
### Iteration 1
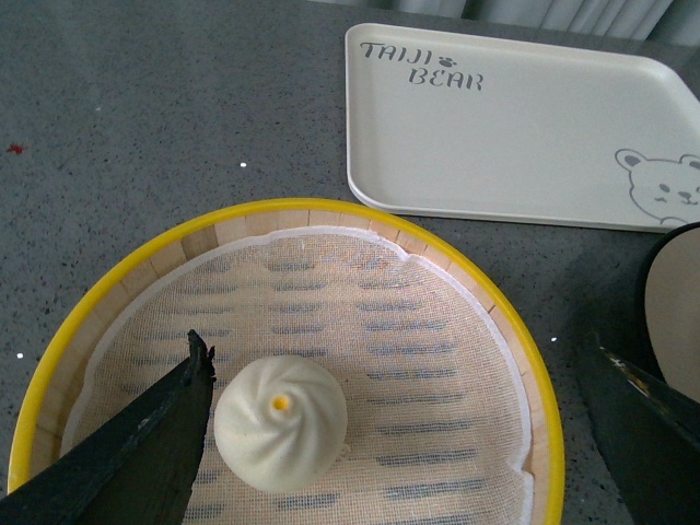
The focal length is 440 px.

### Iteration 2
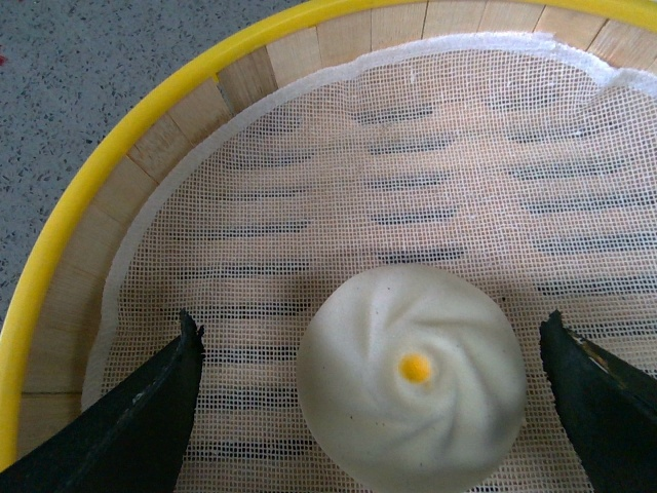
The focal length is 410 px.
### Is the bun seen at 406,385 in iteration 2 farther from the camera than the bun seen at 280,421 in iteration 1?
No

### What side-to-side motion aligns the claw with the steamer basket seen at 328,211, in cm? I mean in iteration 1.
Left: 2.0 centimetres

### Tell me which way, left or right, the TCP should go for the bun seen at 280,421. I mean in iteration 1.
Left

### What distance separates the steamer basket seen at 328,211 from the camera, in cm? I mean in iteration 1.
24.3 centimetres

